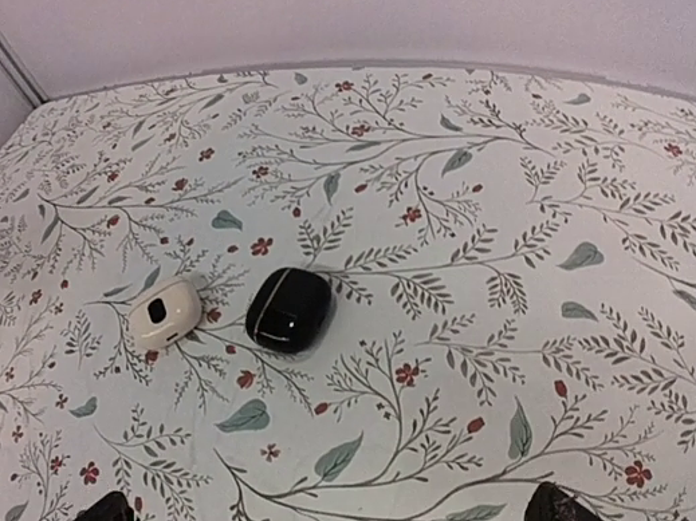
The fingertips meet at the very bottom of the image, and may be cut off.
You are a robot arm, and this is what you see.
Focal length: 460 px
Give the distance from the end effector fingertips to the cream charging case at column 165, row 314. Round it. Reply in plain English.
The cream charging case at column 165, row 314 is located 0.22 m from the end effector's fingertips.
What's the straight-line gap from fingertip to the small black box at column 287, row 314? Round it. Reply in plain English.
The straight-line distance between the gripper tips and the small black box is 0.17 m.
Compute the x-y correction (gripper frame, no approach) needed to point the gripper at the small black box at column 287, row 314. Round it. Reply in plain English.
To center the small black box at column 287, row 314 on the tool axis, the gripper moves 0.02 m left and 0.04 m down.
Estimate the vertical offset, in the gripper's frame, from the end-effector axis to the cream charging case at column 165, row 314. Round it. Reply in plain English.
The gripper's vertical error to the cream charging case at column 165, row 314, expressed in its own frame, is 0.05 m down.
